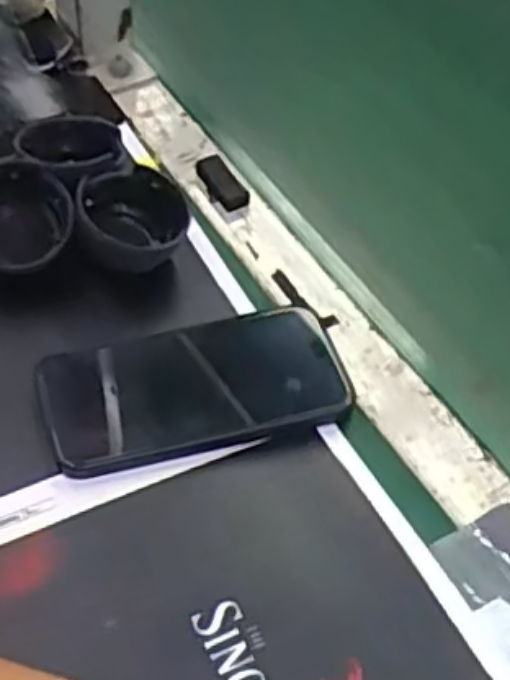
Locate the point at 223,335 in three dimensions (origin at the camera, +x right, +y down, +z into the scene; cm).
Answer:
(-1.7, -0.1, 48.7)

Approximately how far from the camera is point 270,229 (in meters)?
0.557

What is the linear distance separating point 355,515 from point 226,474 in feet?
0.210

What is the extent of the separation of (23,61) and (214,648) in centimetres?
42.3

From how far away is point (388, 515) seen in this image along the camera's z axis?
1.393 feet

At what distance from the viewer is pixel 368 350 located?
0.500 metres

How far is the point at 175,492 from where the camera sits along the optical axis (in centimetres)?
43.3

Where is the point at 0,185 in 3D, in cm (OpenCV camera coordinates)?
(-13.7, -8.2, 50.2)

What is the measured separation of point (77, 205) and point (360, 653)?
0.886ft

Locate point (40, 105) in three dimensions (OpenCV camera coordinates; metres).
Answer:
(-0.141, -0.152, 0.617)

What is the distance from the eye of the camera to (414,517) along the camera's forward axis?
0.429 metres

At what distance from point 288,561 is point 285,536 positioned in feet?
0.042

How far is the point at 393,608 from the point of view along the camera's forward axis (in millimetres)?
391

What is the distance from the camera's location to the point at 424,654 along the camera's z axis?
37.6 cm

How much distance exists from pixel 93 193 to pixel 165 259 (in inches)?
2.07

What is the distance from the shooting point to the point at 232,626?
15.25 inches

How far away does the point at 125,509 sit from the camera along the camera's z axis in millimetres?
424
